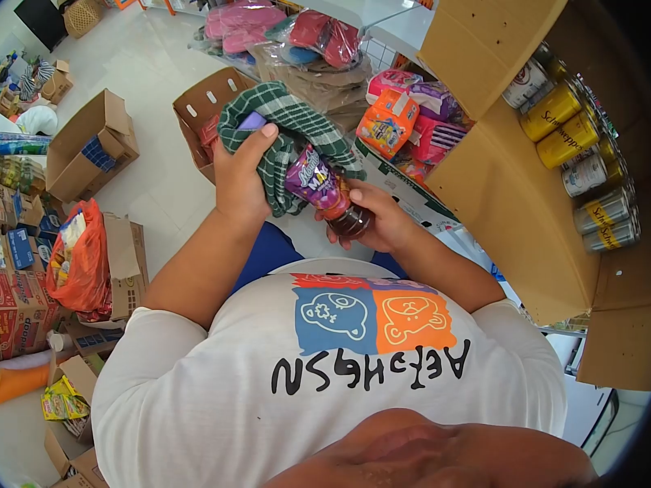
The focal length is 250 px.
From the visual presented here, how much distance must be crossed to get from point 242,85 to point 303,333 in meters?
0.996

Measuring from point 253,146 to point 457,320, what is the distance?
25.6 cm

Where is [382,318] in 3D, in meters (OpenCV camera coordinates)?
(0.053, 0.068, 0.218)

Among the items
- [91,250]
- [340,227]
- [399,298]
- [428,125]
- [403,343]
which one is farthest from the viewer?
[91,250]

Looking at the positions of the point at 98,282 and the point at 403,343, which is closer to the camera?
the point at 403,343

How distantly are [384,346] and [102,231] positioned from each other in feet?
3.457

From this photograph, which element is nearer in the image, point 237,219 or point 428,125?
point 237,219

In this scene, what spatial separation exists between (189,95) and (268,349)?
39.68 inches

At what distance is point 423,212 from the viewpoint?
539 millimetres

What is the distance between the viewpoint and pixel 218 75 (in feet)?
2.554

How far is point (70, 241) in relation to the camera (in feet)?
1.904

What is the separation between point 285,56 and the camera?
0.531 m

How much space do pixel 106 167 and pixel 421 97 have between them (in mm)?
1462

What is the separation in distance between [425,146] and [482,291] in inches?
10.93

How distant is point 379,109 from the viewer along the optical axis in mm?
381

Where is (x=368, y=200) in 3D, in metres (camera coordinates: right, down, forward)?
(0.050, -0.049, 0.283)

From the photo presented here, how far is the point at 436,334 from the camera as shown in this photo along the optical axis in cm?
20.1

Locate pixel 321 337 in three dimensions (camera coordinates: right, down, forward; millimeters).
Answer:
(-3, 78, 197)

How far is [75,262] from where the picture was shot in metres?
0.571

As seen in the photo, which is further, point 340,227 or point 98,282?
point 98,282

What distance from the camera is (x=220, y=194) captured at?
241mm

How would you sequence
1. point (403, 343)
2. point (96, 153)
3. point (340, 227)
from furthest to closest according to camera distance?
point (96, 153) > point (340, 227) > point (403, 343)

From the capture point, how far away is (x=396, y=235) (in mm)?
321
